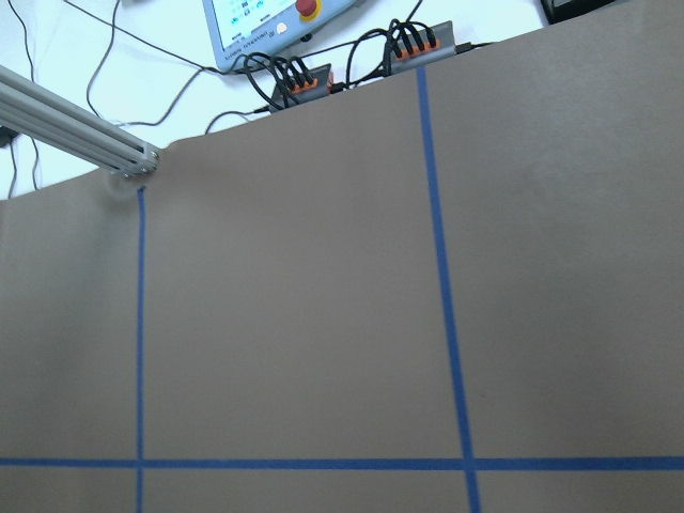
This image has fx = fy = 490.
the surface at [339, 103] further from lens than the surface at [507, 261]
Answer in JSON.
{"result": true}

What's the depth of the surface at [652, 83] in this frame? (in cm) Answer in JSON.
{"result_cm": 43.0}

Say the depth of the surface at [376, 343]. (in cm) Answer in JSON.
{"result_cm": 49.6}

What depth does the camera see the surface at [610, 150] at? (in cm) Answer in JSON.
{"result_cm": 43.5}

